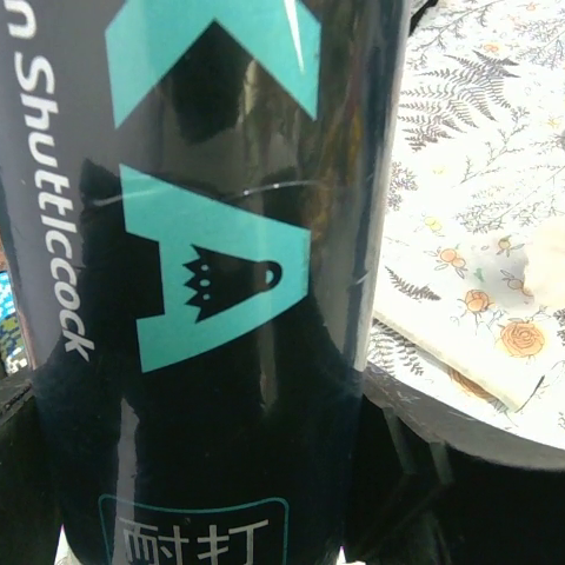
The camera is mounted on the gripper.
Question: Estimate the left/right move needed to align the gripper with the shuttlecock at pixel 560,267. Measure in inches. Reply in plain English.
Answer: 9 inches to the right, roughly.

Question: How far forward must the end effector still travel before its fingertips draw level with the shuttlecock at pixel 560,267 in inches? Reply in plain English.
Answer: Looks like 6 inches.

